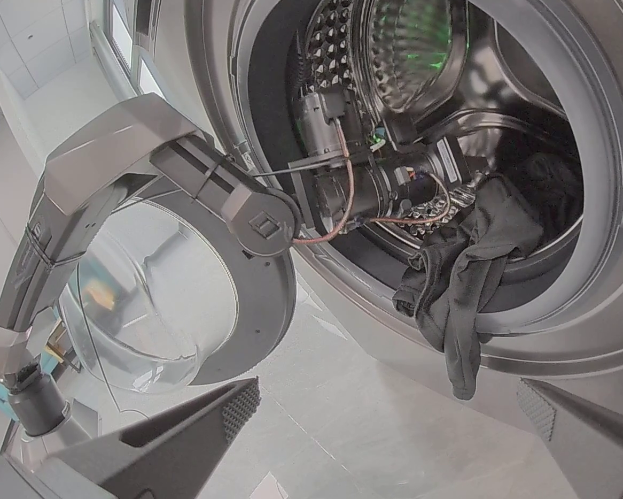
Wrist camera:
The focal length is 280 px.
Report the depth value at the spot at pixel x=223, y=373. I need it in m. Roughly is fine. 0.49
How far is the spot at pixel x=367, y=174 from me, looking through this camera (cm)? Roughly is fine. 22
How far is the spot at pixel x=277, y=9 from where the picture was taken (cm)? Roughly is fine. 14
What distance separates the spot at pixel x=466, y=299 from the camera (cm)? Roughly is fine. 23
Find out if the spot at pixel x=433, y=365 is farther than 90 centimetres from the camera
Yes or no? No.
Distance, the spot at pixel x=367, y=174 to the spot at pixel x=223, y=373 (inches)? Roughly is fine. 18
